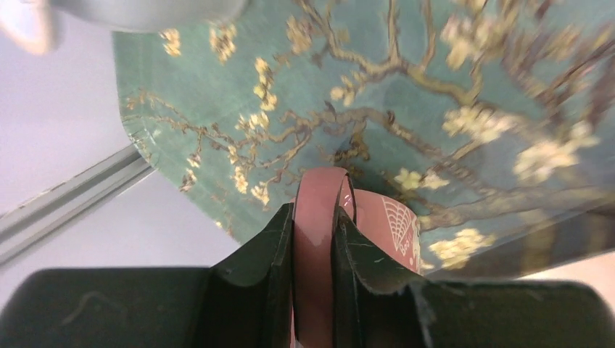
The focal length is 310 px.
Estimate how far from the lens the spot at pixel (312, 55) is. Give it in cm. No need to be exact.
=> 17 cm
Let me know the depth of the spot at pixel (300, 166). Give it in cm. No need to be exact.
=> 23 cm
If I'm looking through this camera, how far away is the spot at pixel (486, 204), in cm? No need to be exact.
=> 17 cm
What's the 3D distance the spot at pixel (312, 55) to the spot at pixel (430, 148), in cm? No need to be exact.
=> 8 cm
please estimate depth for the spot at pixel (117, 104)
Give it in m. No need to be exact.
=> 0.29 m
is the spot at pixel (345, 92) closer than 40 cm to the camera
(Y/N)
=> Y
